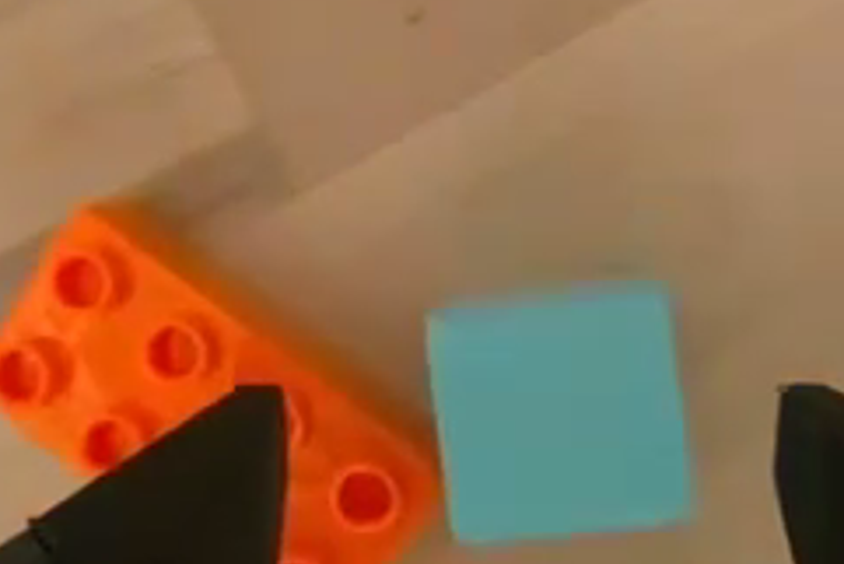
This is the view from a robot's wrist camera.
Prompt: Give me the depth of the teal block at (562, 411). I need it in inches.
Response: Approx. 5.6 in.

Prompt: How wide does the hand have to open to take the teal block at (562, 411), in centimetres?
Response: Approx. 3.0 cm.

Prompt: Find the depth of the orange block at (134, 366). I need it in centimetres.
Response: Approx. 15.8 cm.

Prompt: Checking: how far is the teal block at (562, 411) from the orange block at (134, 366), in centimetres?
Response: Approx. 6.0 cm.

